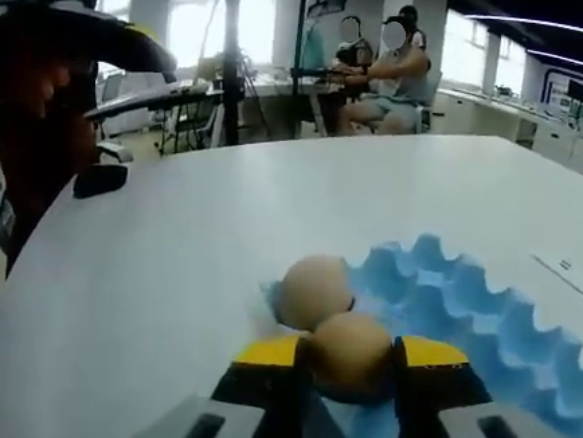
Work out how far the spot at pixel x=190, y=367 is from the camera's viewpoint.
The camera sees the spot at pixel x=190, y=367 at a depth of 5.9 in.
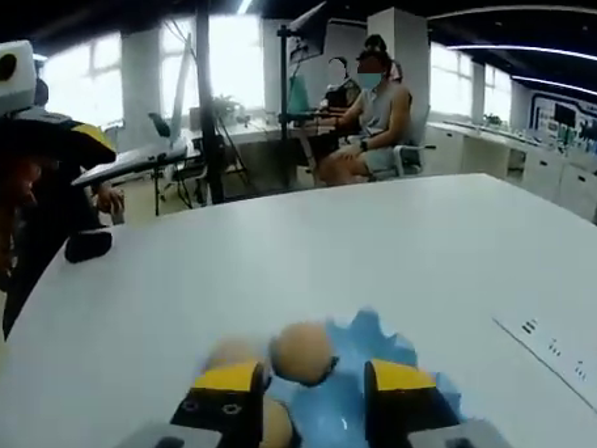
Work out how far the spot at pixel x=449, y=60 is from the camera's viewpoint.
The camera sees the spot at pixel x=449, y=60 at a depth of 176.2 in.
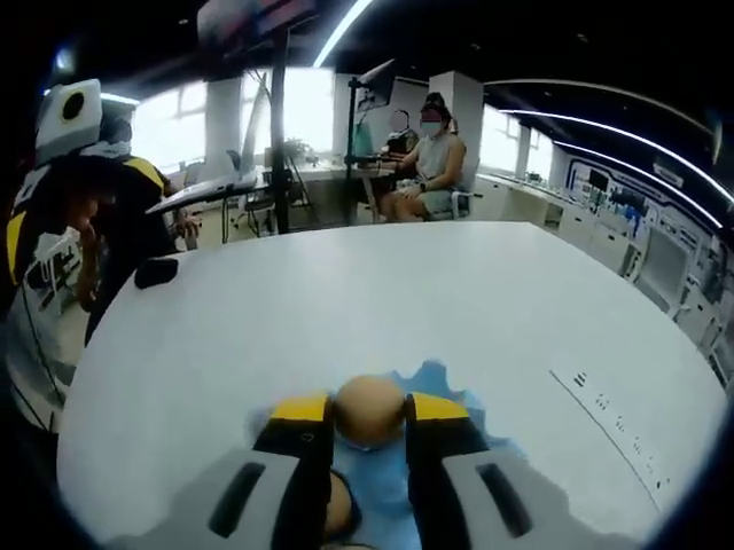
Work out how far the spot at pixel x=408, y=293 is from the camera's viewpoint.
The camera sees the spot at pixel x=408, y=293 at a depth of 12.2 in.
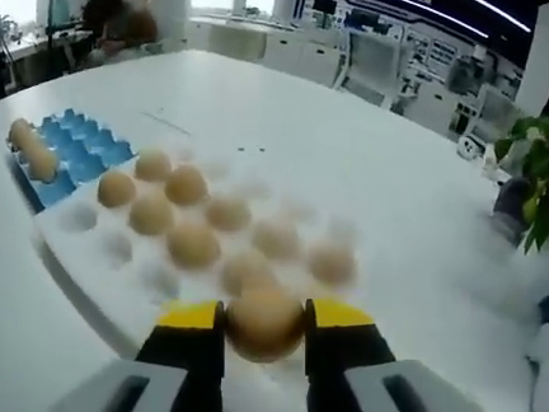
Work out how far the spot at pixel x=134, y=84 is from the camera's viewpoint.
The camera sees the spot at pixel x=134, y=84 at a depth of 22.2 in.
